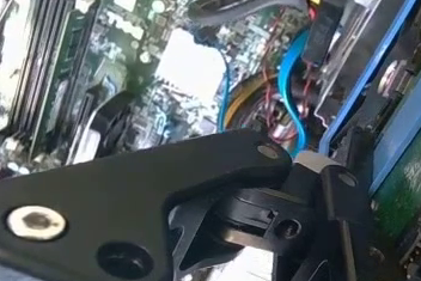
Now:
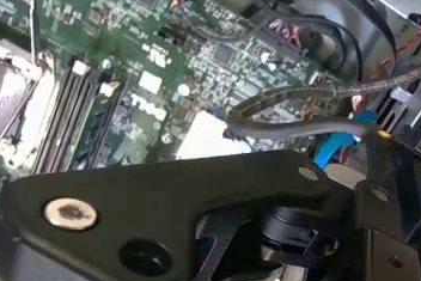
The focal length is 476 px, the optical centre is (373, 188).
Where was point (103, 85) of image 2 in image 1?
[78, 0]
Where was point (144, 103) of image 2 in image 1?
[120, 21]
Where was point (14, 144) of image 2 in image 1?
out of view
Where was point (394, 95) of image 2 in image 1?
out of view
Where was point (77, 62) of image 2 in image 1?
out of view
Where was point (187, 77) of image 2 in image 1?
out of view
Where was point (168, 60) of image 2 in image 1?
out of view
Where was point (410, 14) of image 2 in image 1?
out of view
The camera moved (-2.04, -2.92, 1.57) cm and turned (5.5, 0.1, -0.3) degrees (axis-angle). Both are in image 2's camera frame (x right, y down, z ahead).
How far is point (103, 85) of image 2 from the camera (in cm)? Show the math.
Match in image 1: (78, 0)
Lens distortion: too large to triangulate
Depth by eye ≈ 31.7 cm
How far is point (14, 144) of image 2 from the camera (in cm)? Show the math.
Match in image 1: out of view, so can't triangulate
Depth by eye ≈ 35.5 cm
